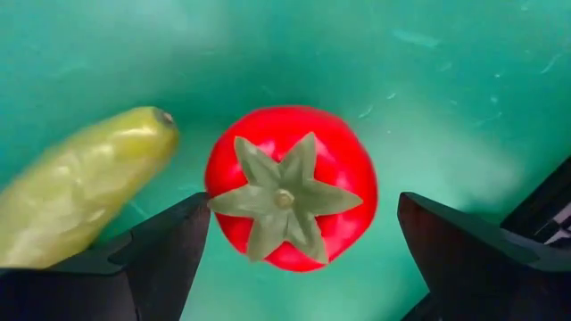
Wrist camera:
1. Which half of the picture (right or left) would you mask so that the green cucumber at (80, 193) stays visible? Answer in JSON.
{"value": "right"}
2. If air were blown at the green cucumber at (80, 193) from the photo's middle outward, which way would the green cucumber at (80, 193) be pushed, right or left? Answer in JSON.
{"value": "left"}
